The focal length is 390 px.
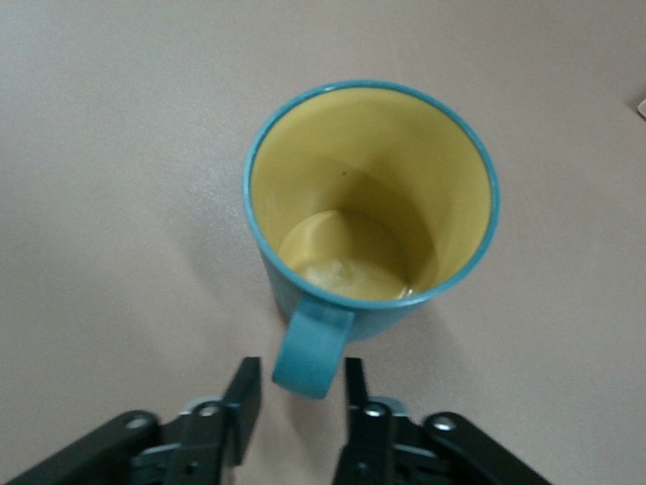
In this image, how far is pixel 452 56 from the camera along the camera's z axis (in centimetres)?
28.0

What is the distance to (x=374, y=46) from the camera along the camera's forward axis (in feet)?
0.913

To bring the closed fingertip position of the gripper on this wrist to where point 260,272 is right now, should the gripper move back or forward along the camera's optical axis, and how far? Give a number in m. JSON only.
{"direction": "forward", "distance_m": 0.046}

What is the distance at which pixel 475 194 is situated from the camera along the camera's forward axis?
13.7 cm

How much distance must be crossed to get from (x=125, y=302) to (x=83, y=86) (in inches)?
5.89

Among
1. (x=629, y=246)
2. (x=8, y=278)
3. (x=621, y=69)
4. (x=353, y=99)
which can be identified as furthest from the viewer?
(x=621, y=69)

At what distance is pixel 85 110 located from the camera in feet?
0.791

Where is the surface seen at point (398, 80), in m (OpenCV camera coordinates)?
(0.049, -0.114, 0.268)

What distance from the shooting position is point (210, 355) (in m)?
0.192

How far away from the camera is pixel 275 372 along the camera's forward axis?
0.118 metres

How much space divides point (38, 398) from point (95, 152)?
0.137 meters

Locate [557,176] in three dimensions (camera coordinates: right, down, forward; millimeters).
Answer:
(147, -45, 247)

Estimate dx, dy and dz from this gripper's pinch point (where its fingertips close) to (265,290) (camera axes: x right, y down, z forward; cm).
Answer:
(-2.1, -3.9, 4.2)

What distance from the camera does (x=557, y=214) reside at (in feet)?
0.776

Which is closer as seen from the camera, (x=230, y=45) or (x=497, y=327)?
(x=497, y=327)

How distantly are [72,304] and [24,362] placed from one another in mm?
32

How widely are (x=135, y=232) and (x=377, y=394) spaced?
0.153m

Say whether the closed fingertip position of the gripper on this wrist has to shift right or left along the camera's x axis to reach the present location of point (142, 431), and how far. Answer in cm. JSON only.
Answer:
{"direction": "left", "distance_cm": 3.9}

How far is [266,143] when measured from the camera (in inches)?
5.15

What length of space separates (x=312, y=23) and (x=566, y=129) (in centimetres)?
19.3

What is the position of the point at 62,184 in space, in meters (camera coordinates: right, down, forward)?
(-0.151, -0.036, 0.221)

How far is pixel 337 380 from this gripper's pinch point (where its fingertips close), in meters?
0.033

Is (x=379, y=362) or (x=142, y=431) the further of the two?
(x=379, y=362)

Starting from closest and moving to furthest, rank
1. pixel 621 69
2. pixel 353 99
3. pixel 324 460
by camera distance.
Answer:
pixel 353 99 < pixel 324 460 < pixel 621 69

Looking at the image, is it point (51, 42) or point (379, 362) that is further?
point (51, 42)

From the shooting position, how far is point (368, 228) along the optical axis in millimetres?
222

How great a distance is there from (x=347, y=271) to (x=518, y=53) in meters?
0.216
